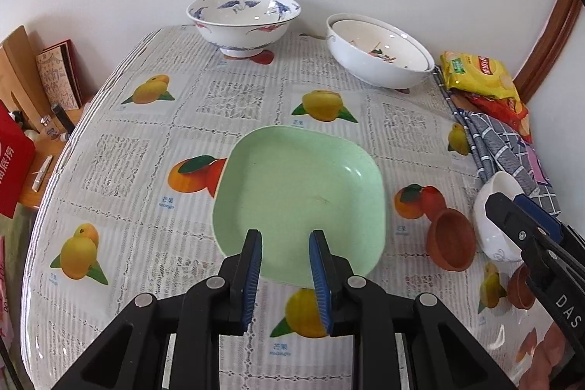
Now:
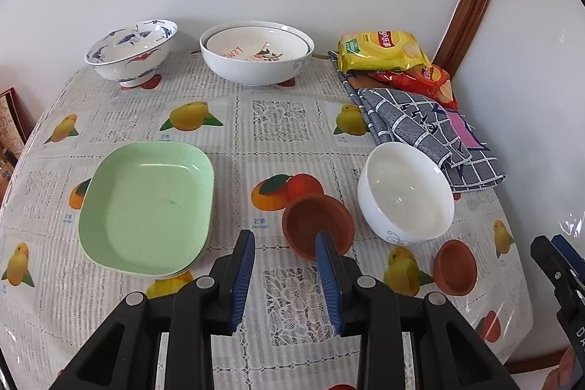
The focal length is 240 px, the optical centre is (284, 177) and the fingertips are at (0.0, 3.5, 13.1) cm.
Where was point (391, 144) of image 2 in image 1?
[502, 174]
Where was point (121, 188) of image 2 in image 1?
[259, 177]
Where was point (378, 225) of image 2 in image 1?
[491, 243]
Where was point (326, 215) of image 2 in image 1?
[458, 231]
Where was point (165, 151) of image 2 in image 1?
[316, 141]
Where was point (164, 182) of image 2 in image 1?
[314, 176]
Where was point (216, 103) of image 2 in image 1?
[347, 97]
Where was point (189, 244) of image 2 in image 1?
[352, 251]
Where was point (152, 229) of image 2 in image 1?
[305, 230]
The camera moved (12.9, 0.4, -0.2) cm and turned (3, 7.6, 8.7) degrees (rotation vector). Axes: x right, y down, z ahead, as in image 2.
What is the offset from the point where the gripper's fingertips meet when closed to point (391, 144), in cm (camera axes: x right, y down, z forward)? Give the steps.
In image 1: (502, 174)
Lens distortion: too large to triangulate
Estimated depth ≈ 25.9 cm
Right of the camera ≈ 12.5 cm
Down from the camera ≈ -3.8 cm
From the fingertips = (right, down, depth) − fingertips = (12.5, -3.8, 25.9) − (0.0, 3.5, 13.1) = (12.5, -7.3, 12.8) cm
Would the fingertips close on that exact spot? no
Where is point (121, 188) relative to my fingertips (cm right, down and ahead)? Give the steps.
In image 1: (259, 177)
Lens distortion: too large to triangulate
Estimated depth ≈ 22.3 cm
Right of the camera ≈ -18.2 cm
Down from the camera ≈ 1.3 cm
From the fingertips = (right, down, depth) − fingertips = (-18.2, 1.3, 22.3) − (0.0, 3.5, 13.1) = (-18.2, -2.2, 9.2) cm
Would the fingertips close on that exact spot? no
